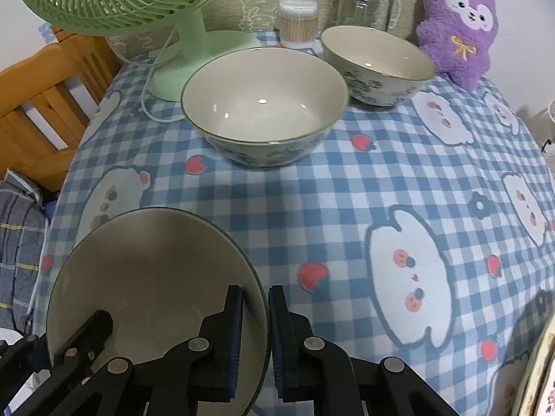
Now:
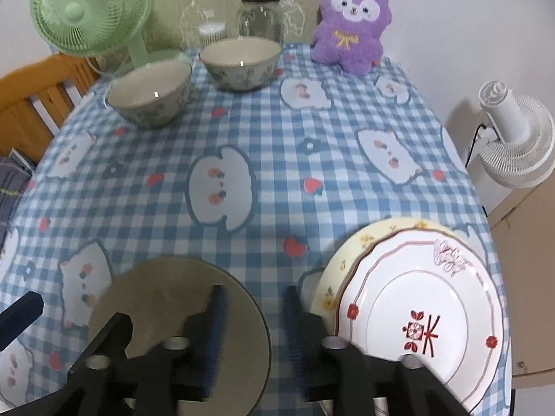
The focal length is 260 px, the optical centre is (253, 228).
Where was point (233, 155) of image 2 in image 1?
[413, 224]
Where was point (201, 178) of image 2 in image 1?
[386, 269]
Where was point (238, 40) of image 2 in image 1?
[356, 30]
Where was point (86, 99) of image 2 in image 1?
[109, 103]
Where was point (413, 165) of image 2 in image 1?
[542, 218]
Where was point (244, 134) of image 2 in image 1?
[412, 187]
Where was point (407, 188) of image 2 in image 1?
[544, 250]
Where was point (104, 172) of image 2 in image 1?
hidden
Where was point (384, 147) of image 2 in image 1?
[523, 198]
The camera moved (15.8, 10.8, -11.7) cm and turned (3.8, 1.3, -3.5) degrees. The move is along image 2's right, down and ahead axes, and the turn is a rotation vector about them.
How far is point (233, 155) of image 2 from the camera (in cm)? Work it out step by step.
In image 1: (413, 224)
Lens distortion: too large to triangulate
Depth by eye ≈ 31.2 cm
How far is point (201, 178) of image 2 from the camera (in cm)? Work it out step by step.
In image 1: (386, 269)
Lens distortion: too large to triangulate
Depth by eye ≈ 29.6 cm
